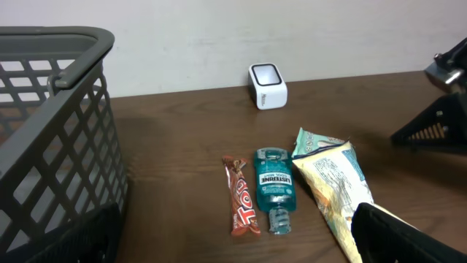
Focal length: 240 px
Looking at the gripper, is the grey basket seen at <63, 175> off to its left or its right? left
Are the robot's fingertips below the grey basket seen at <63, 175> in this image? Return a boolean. True
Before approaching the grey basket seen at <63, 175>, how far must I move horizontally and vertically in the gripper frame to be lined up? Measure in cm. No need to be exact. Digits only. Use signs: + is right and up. -16, -6
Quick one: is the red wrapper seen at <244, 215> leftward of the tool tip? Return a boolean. False
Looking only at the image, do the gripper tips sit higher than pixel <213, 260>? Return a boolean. True
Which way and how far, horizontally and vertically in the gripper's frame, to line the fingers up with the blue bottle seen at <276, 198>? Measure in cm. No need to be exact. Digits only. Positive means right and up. 7, -20
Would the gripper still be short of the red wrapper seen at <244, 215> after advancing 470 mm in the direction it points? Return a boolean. False
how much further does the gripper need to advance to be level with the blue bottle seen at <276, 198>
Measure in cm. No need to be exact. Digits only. 24
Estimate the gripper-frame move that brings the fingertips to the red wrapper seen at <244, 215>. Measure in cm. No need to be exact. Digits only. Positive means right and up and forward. 1, -21, 21
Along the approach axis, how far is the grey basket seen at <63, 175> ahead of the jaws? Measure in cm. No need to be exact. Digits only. 11
